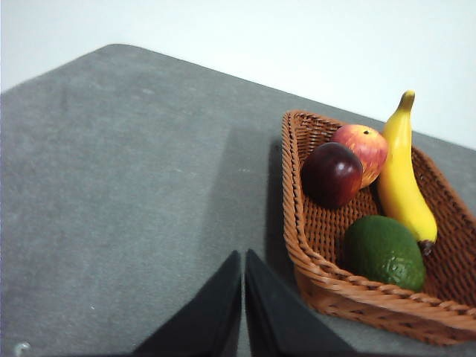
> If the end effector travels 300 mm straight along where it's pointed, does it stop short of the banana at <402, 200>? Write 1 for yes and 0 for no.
0
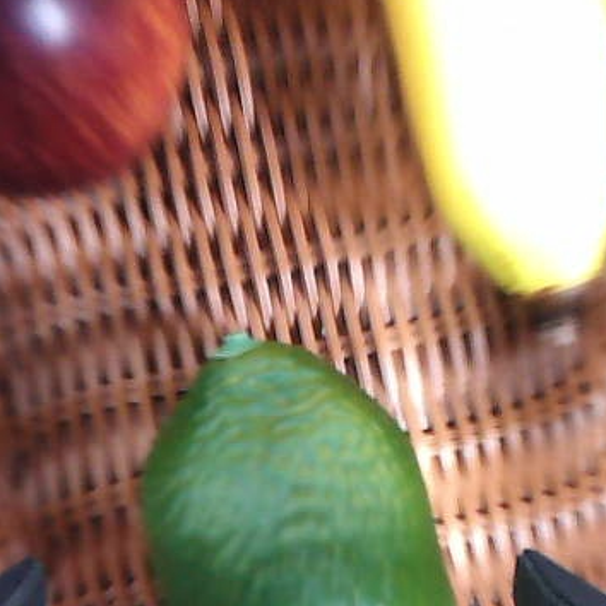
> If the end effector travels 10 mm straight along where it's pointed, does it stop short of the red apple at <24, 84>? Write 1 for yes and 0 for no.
1
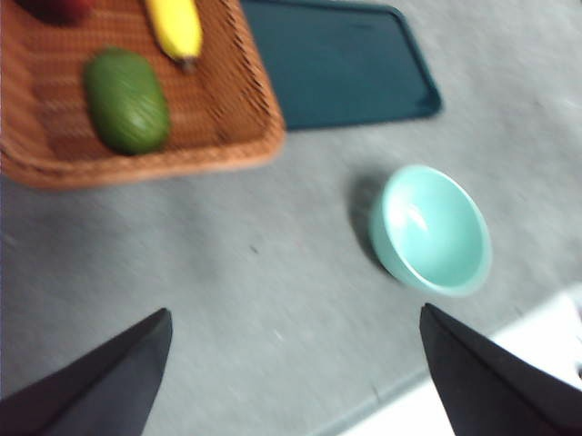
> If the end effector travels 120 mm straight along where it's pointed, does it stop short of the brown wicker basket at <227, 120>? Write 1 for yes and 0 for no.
1
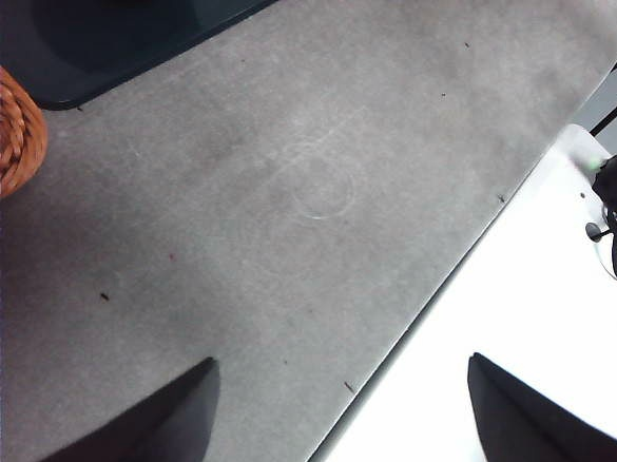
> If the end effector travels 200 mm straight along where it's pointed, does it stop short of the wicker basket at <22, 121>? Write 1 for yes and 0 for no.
0
